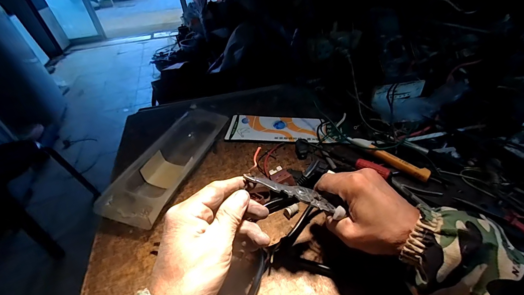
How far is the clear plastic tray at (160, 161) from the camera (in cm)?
44.3
